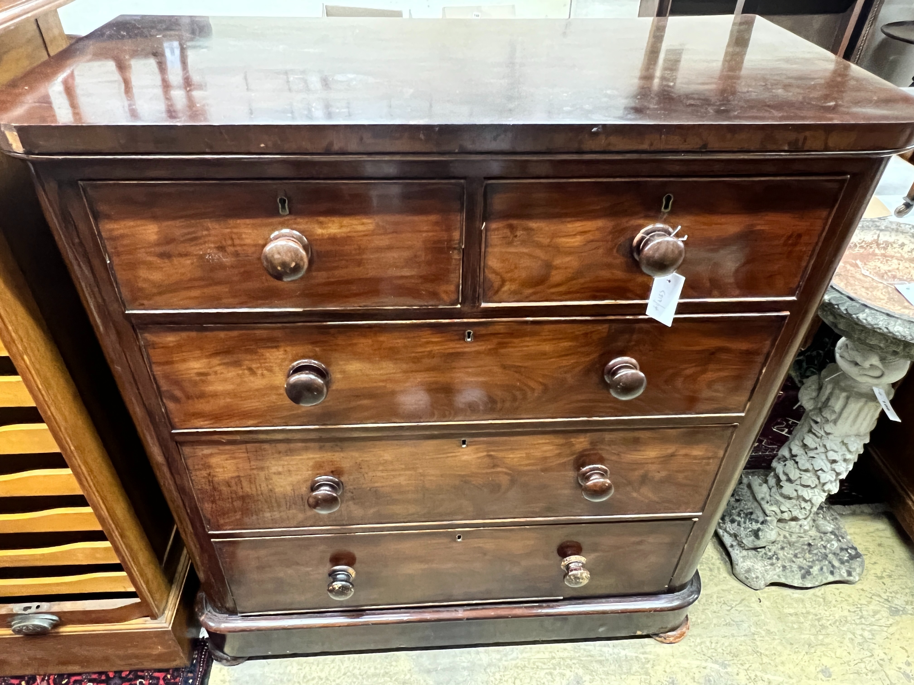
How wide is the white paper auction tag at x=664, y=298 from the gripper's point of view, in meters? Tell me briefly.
Something like 0.04m.
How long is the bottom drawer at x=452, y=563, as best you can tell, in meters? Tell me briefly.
My estimate is 0.86m.
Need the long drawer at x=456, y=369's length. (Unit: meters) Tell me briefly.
About 0.93m.
